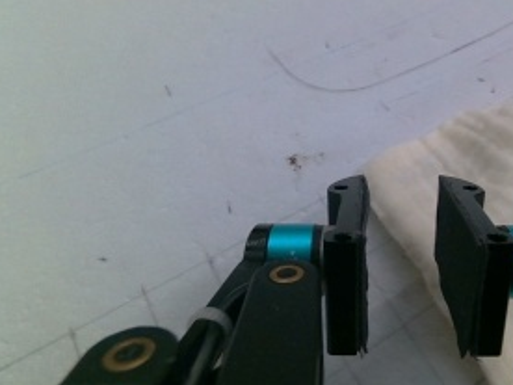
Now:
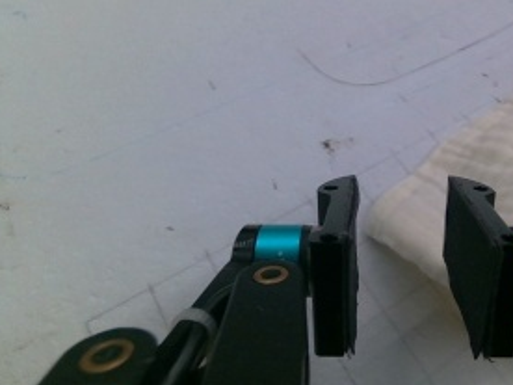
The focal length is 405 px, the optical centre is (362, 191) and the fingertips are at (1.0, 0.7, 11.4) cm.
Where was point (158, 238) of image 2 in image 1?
[88, 270]
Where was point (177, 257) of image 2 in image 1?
[107, 294]
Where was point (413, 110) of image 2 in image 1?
[396, 120]
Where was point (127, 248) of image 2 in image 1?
[50, 282]
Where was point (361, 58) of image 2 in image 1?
[340, 60]
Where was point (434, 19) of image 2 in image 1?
[425, 16]
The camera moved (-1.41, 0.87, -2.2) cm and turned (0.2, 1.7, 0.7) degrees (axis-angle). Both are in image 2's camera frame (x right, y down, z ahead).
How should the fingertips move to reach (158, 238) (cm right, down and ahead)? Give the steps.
Match in image 1: (88, 270)
Lens distortion: small
Corrected for the turn = (88, 270) rotated by (-0.2, -1.7, -0.7) degrees = (71, 277)
Parallax in x = 71 - 158 = -87 px
Pixels from centre = 71 - 362 = -291 px
Depth = (focal length · move right - pixels from centre · move ahead) / parallax = (405 · (-1.41) - (-291) · (-2.2)) / (-87) = (-571.05 - 640.2) / (-87) = -1211.25 / (-87) = 13.9 cm
Right of the camera = (x - centre x) · depth / focal length = (158 - 362) · 13.9 / 405 = -7.0 cm
Down from the camera = (y - centre y) · depth / focal length = (238 - 191) · 13.9 / 405 = 1.6 cm
Offset = (right, down, depth) - fingertips = (-7.0, 1.6, 13.9) - (1.0, 0.7, 11.4) = (-8.0, 0.9, 2.5) cm
Between the fingers? no
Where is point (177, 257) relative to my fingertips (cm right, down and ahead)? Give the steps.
Match in image 1: (107, 294)
Lens distortion: small
Corrected for the turn = (107, 294) rotated by (-0.2, -1.7, -0.7) degrees = (91, 301)
Parallax in x = 91 - 177 = -86 px
Pixels from centre = 91 - 362 = -271 px
Depth = (focal length · move right - pixels from centre · move ahead) / parallax = (405 · (-1.41) - (-271) · (-2.2)) / (-86) = (-571.05 - 596.2) / (-86) = -1167.25 / (-86) = 13.6 cm
Right of the camera = (x - centre x) · depth / focal length = (177 - 362) · 13.6 / 405 = -6.2 cm
Down from the camera = (y - centre y) · depth / focal length = (257 - 191) · 13.6 / 405 = 2.2 cm
Offset = (right, down, depth) - fingertips = (-6.2, 2.2, 13.6) - (1.0, 0.7, 11.4) = (-7.2, 1.5, 2.2) cm
Between the fingers? no
